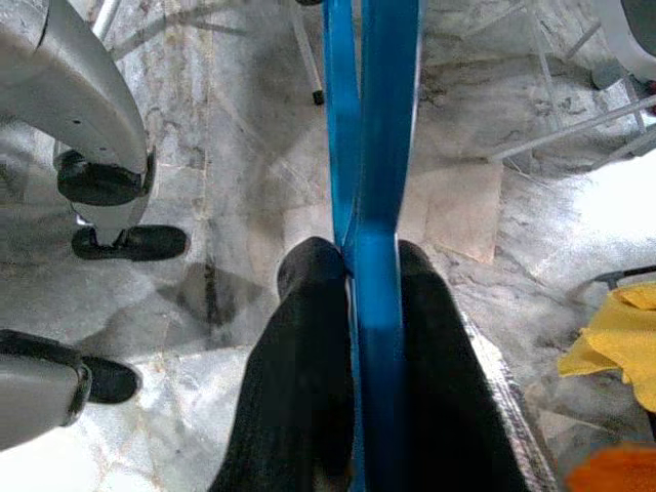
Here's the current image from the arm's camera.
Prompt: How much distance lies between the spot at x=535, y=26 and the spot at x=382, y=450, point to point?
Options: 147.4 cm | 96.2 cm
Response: 147.4 cm

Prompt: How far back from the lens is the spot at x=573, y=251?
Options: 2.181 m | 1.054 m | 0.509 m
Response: 1.054 m

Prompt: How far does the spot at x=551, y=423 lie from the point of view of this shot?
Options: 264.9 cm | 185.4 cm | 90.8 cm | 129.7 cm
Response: 90.8 cm

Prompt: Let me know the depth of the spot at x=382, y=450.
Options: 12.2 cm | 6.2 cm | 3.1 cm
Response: 6.2 cm

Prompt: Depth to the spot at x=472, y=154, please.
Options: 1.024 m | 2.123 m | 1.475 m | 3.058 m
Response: 1.024 m

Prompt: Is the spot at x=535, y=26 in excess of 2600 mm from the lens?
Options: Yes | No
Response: No

